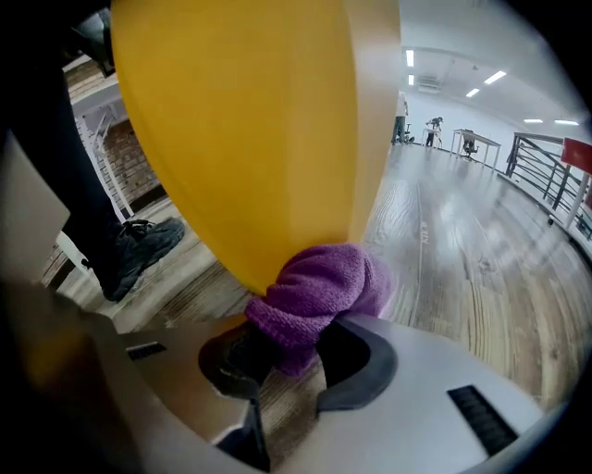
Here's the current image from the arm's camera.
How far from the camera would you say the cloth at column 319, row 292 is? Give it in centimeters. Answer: Depth: 7.5 cm.
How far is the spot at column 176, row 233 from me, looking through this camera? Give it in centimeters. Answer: Depth: 29.5 cm.
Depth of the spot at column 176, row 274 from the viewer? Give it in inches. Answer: About 8.6 in.
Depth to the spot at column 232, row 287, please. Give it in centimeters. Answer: Close to 19.1 cm.
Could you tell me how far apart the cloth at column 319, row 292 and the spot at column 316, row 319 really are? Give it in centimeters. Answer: Roughly 1.5 cm in a straight line.
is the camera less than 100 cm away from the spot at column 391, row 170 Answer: Yep
